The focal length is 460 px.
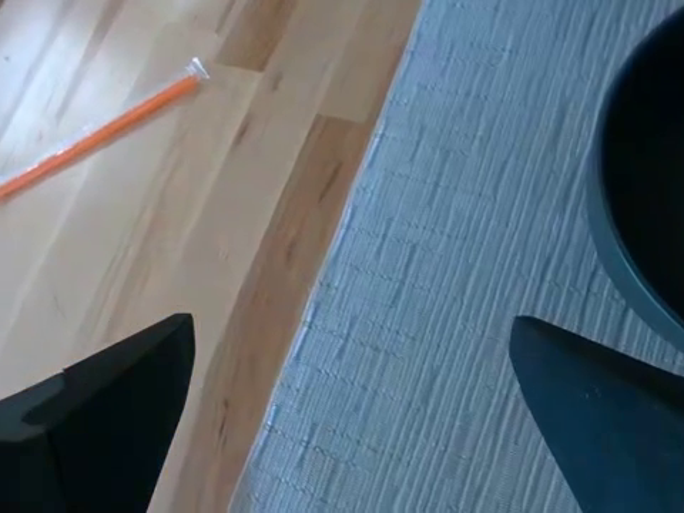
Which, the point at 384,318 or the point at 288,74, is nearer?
the point at 384,318

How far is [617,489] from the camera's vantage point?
77mm

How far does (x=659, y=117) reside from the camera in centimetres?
19.2

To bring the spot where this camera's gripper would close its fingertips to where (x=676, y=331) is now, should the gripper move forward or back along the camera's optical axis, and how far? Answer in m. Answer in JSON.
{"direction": "forward", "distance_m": 0.039}

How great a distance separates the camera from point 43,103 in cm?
31.9

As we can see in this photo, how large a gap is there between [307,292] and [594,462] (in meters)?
0.176

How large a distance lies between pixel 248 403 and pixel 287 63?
203mm

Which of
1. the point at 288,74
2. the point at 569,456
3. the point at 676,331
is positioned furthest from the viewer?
the point at 288,74

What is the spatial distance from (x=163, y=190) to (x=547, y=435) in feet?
0.826

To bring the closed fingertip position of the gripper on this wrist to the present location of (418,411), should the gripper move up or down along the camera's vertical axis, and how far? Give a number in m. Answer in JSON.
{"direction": "down", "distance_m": 0.053}

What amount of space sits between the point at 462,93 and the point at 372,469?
20.1cm

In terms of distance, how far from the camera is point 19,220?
29.7 centimetres

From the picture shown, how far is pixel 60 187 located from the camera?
0.297m

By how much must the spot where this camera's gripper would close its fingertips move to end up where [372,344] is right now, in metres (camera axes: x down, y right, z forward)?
(0.024, 0.010, 0.122)

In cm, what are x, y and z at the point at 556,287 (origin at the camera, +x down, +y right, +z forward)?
(1.5, 10.1, 22.2)

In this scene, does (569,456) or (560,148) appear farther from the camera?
(560,148)

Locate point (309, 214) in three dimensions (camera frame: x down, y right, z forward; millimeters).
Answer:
(-23, -18, 256)

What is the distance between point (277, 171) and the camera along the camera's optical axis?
26.8 cm

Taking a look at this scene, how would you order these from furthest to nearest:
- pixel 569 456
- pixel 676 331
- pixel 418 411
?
pixel 418 411 > pixel 676 331 > pixel 569 456

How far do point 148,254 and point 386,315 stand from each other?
146 millimetres

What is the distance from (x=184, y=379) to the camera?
0.324ft

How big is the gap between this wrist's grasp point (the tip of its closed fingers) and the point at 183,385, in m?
0.042

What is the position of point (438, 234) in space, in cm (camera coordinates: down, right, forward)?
(-1.1, 4.9, 24.0)

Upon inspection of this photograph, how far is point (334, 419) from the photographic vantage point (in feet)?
0.740

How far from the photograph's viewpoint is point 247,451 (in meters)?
0.230

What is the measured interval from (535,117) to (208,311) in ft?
0.666

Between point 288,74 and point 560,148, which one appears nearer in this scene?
point 560,148
